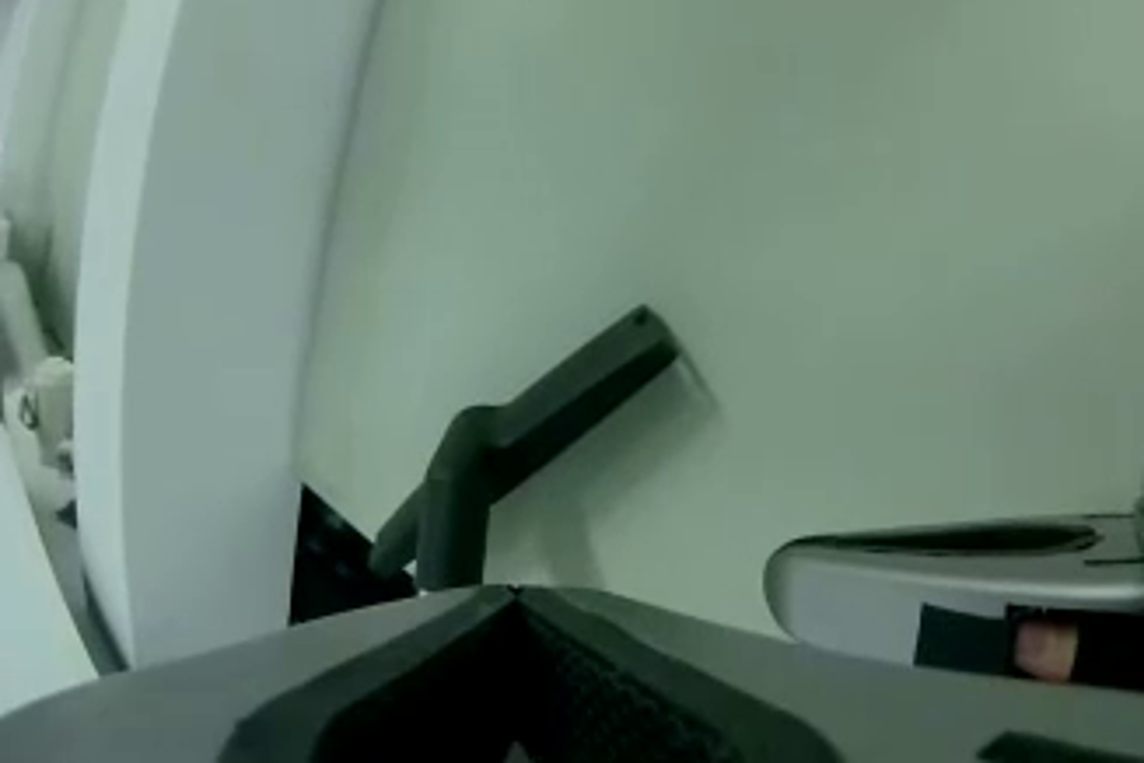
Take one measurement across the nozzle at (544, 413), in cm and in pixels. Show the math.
Actual size ≈ 19.2 cm
Endpoints: (412, 563), (640, 306)
Size in pixels = √((640 - 412)² + (563 - 306)²) = 344 px
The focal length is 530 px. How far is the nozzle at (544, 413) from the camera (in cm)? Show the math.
Depth = focal length · actual size / size in pixels = 530 · 19.2 / 344 = 29.6 cm
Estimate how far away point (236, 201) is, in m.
0.42
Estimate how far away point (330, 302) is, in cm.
48.9
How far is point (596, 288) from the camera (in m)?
0.32
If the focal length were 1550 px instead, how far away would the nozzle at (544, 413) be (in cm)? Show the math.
Depth = focal length · actual size / size in pixels = 1550 · 19.2 / 344 = 86.5 cm
